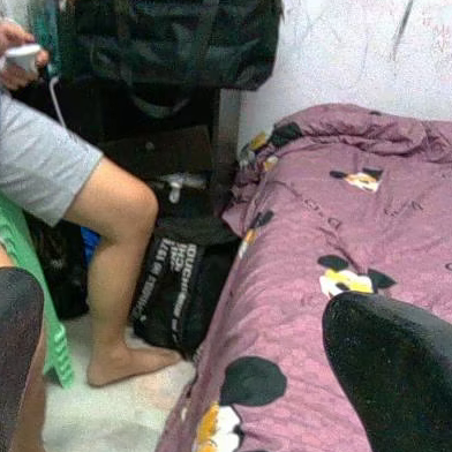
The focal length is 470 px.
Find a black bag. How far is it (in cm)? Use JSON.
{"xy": [189, 43], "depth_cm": 98.9}
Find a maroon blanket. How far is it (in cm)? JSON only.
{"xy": [355, 201], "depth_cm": 105.9}
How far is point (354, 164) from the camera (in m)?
1.236
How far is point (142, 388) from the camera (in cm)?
116.8
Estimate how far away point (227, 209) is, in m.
1.384
